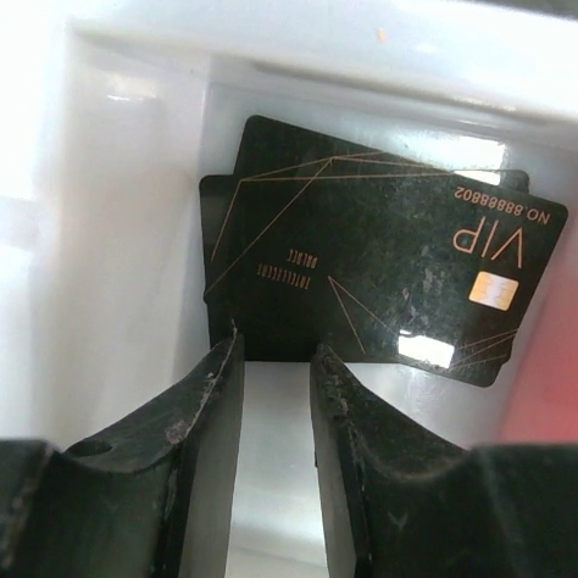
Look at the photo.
Input: Between the white bin @ (84, 162) and the image centre, which has the larger pixel x-coordinate, the centre or the object?
Output: The centre
Input: Suppose the lens faces south horizontally: is the white bin @ (84, 162) more to the west or east of the image centre?
Output: East
